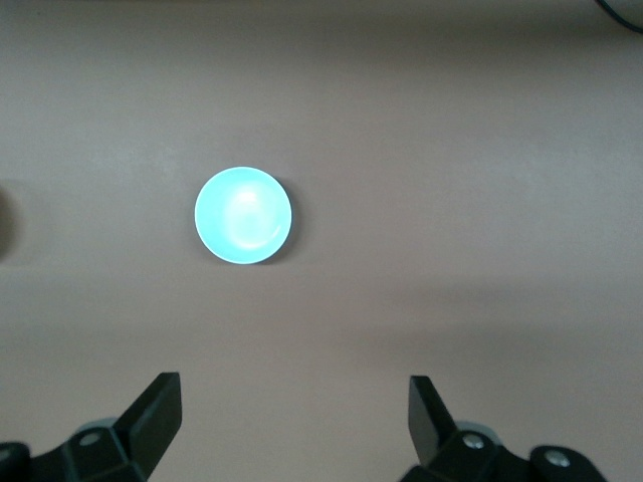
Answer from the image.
### I need to center on the blue bowl near (242, 208). Shift left or right?
To line up with the blue bowl near (242, 208), the gripper must shift left.

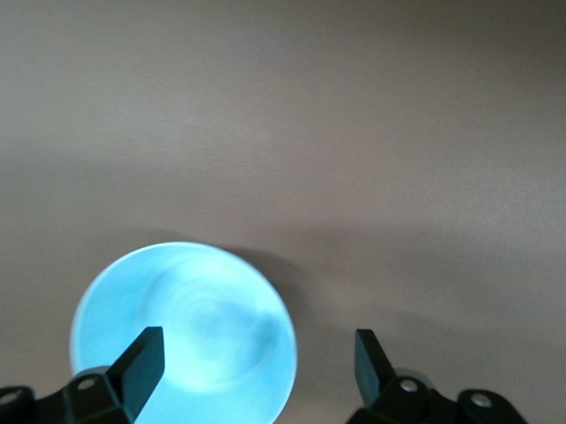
### I need to center on the blue bowl near (228, 333). Shift left or right?
To line up with the blue bowl near (228, 333), the gripper must shift left.

